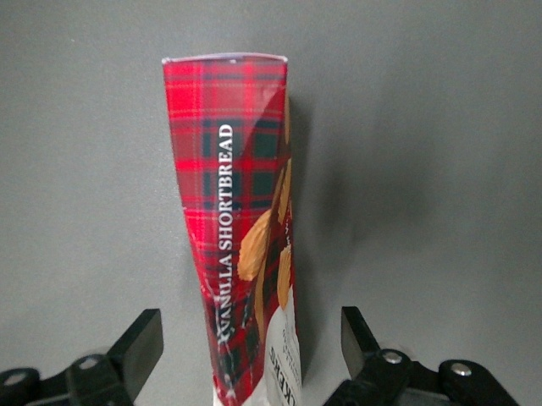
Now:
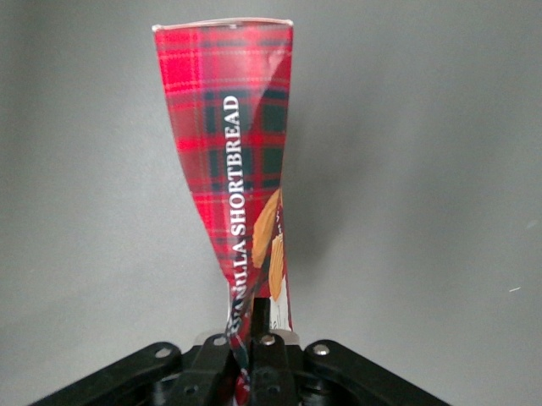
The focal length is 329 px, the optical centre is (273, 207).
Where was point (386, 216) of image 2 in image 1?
[494, 174]
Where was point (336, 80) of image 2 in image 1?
out of view
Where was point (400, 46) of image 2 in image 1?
out of view
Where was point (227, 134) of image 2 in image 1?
moved
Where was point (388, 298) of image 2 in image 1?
[501, 308]
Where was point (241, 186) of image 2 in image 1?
moved
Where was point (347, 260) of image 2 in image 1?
[431, 250]
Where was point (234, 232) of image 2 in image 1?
moved
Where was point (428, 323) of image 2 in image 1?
out of view
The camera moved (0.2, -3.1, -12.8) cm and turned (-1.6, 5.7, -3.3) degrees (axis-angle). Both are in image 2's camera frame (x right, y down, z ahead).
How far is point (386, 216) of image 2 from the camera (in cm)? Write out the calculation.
In image 1: (494, 174)
Lens distortion: small
Corrected for the turn = (494, 174) rotated by (1.6, -5.7, 3.3) degrees = (451, 178)
Disparity in x = 451 - 386 = 65 px
Pixels from centre = 451 - 273 = 178 px
Depth = (focal length * move right - pixels from centre * move ahead) / disparity = (329 * 0.2 - 178 * (-12.8)) / 65 = (65.8 - (-2278.4)) / 65 = 2344.2 / 65 = 36.1 cm
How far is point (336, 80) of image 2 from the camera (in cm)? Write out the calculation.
In image 1: out of view, so can't triangulate
Depth: about 32.0 cm
